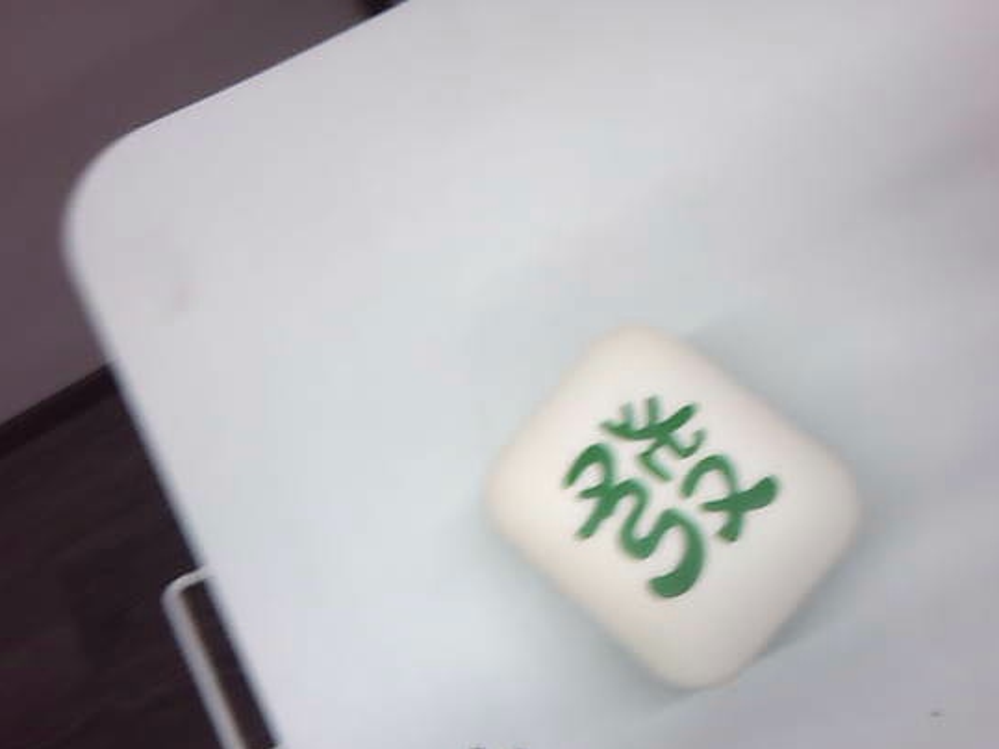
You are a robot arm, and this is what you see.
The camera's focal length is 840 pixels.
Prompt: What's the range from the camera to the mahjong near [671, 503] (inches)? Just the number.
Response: 9.5

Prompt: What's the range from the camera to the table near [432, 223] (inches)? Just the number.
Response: 13.6

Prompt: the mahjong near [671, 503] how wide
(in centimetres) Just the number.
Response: 9.6

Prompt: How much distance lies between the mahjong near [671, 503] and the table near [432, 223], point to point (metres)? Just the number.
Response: 0.172

